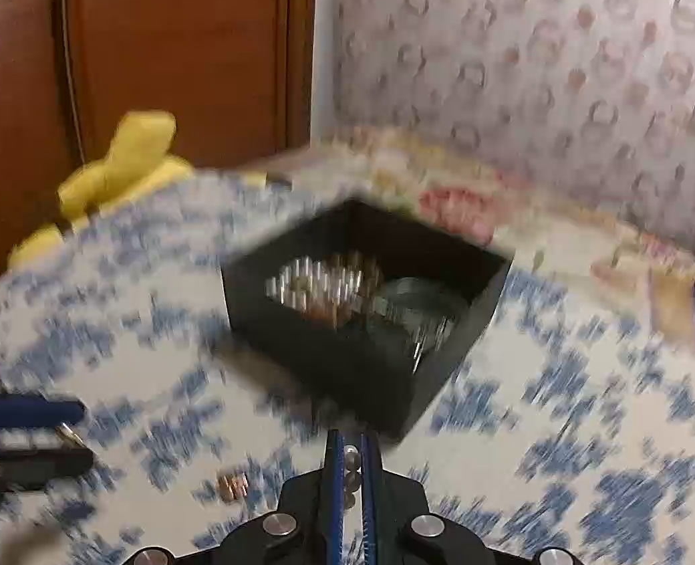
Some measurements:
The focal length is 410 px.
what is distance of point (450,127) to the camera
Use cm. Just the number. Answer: 198.7
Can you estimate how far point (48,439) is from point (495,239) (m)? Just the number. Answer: 0.973
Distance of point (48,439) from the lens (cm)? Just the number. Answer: 18.3
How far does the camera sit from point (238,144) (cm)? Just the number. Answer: 120.1
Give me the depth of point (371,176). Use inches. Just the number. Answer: 46.5
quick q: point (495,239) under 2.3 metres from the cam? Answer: yep
